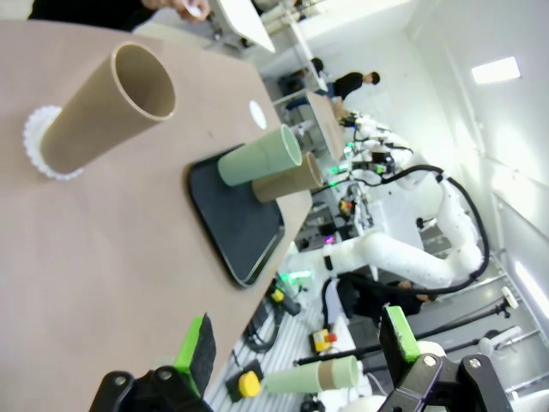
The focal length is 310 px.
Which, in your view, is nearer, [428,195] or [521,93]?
[521,93]

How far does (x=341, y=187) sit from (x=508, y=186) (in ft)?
7.97

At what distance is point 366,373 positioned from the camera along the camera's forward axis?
1.44 m

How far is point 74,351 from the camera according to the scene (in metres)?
0.25

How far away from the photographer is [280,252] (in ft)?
2.60

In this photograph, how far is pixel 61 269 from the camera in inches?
10.75

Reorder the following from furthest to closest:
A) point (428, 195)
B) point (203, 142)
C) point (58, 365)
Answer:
point (428, 195) → point (203, 142) → point (58, 365)

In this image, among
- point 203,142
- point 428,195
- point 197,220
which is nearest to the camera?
point 197,220

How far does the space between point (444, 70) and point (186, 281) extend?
4.63m

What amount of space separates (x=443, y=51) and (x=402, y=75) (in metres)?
0.84

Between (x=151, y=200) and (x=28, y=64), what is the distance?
269mm

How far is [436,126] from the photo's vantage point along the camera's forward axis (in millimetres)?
4307

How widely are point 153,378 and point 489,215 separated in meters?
5.19

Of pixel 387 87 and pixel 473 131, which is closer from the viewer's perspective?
pixel 473 131

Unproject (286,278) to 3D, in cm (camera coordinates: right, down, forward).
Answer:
(4.4, 23.9, 108.9)

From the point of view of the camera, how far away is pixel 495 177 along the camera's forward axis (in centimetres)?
350.3

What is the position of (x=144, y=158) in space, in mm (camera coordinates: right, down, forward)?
(-200, -81, 449)

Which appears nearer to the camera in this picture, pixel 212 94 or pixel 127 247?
pixel 127 247

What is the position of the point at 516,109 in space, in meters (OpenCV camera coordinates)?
(2.592, -1.085, 2.490)

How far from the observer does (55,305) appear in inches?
9.94

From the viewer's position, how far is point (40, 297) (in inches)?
9.43

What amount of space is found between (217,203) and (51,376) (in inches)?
17.05

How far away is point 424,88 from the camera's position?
4.19 meters
